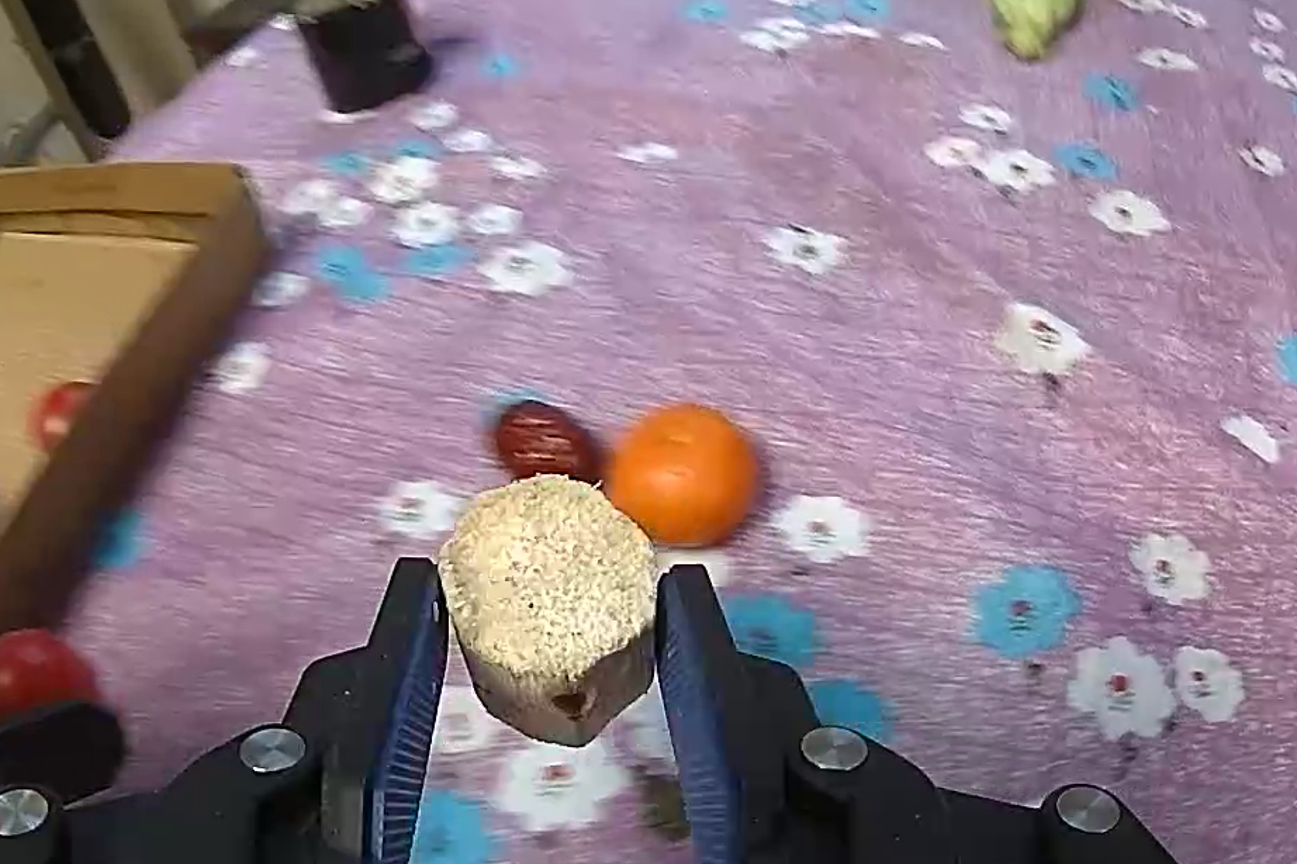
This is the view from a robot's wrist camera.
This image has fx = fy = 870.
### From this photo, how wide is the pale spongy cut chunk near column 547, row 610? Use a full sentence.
From the image, the width of the pale spongy cut chunk near column 547, row 610 is estimated at 1.1 inches.

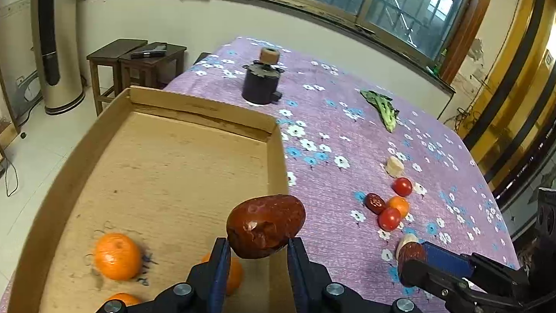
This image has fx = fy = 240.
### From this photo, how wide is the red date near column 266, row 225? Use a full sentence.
From the image, the width of the red date near column 266, row 225 is estimated at 1.2 inches.

